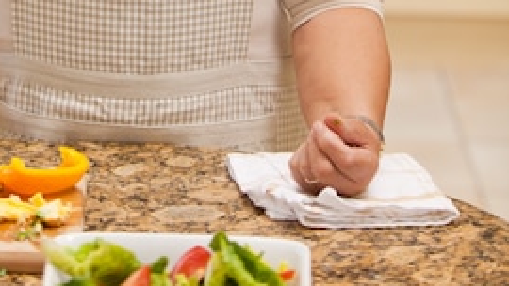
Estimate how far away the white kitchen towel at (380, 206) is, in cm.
236.9
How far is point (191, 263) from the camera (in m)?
2.099
